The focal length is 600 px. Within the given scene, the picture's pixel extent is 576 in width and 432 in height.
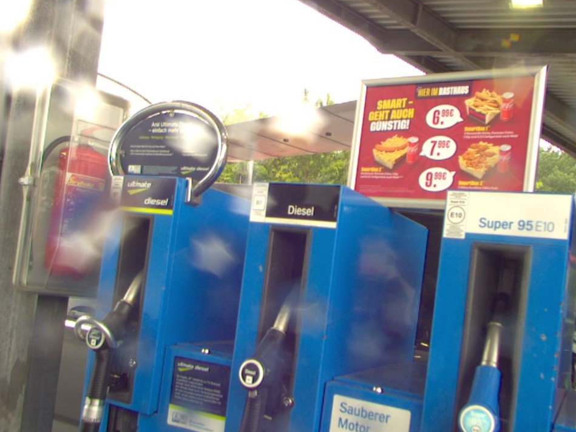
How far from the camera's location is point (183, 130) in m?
1.44

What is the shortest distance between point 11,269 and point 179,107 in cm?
91

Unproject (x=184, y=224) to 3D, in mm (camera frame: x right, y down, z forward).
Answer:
(-229, 19, 1313)

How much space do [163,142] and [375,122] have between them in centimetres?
47

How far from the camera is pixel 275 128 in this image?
45.9ft

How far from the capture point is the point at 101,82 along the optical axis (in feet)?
6.40

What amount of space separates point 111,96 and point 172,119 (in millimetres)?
527

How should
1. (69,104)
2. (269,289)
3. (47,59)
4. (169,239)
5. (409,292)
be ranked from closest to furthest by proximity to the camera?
(169,239) → (409,292) → (269,289) → (69,104) → (47,59)

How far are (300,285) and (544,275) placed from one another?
941 millimetres

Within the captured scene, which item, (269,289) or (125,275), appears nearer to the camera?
(269,289)

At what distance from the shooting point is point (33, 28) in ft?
6.53

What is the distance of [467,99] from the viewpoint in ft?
4.71

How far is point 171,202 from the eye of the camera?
1366 millimetres

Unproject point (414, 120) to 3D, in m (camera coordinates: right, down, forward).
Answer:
(0.27, -0.19, 1.32)

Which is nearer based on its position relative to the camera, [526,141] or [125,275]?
[526,141]

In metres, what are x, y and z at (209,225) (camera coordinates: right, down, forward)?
(-0.18, 0.02, 1.37)

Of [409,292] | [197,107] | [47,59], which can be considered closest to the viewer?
[197,107]

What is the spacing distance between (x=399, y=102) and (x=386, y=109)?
18 centimetres

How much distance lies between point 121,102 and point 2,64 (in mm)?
428

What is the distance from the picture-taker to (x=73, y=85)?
1.81 m

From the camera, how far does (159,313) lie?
9.60ft

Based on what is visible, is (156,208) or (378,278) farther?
(156,208)

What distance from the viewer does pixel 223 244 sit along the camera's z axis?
153 cm
